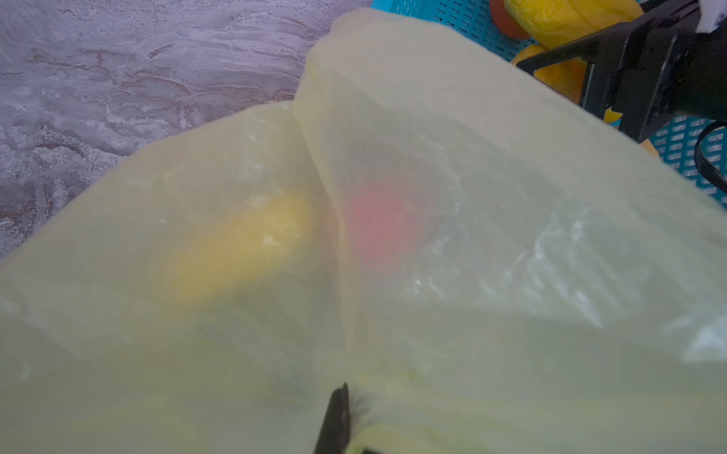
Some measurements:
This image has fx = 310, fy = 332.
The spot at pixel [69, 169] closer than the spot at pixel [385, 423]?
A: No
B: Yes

A

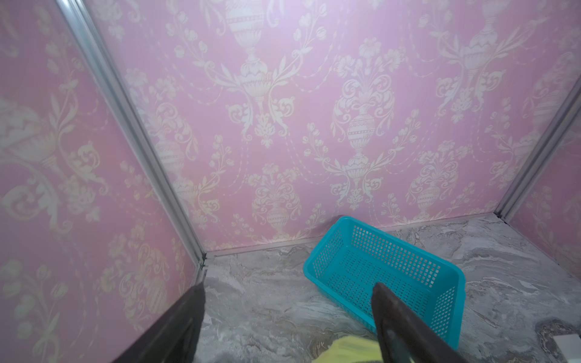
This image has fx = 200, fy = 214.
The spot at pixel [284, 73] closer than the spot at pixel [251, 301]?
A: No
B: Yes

B

